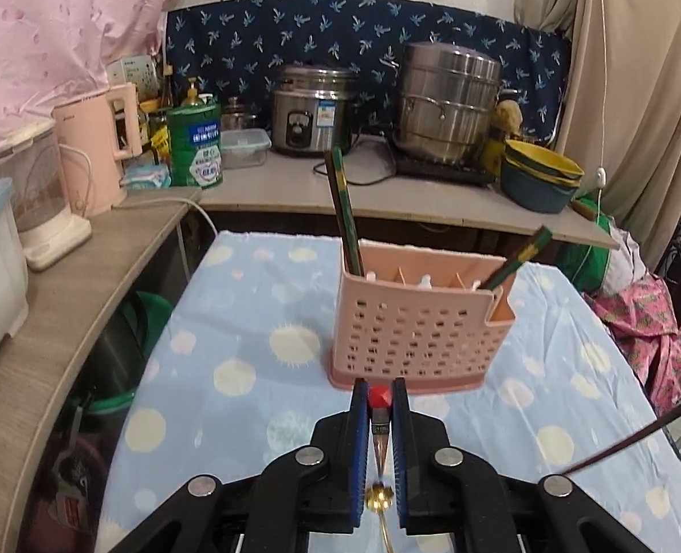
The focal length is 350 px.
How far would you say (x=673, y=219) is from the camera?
34.27 inches

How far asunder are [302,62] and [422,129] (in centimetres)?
52.9

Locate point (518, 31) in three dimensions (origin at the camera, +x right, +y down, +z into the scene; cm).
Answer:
(59.4, -88.9, 90.6)

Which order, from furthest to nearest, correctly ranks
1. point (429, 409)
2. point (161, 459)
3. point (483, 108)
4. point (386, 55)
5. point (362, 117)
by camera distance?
1. point (362, 117)
2. point (386, 55)
3. point (483, 108)
4. point (429, 409)
5. point (161, 459)

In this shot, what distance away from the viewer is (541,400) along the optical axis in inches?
14.21

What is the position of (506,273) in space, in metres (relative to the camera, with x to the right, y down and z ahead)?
(0.147, -0.004, 0.289)

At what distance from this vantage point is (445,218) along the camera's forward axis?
718 mm

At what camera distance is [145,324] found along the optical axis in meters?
0.701

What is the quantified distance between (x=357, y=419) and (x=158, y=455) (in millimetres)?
296

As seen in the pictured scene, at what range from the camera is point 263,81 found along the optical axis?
108.8 cm

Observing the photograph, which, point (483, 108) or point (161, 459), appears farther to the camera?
point (483, 108)

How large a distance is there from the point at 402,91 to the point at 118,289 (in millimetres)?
798

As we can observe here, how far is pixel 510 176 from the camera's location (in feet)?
2.720

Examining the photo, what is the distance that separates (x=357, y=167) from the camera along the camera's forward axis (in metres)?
0.922

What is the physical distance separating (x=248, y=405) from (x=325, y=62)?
1.103m

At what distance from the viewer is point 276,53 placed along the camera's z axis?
1017mm

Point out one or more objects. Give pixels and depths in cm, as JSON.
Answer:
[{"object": "pink perforated utensil holder", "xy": [416, 328], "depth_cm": 31.9}, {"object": "steel steamer pot", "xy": [451, 102], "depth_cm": 76.3}, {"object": "gold spoon", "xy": [390, 543], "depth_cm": 23.5}, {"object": "rice cooker", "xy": [306, 111], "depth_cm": 86.6}, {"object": "pink kettle", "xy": [95, 151], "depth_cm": 52.7}, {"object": "red chopstick", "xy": [380, 397], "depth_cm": 11.1}]

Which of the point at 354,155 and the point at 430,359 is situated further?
the point at 354,155
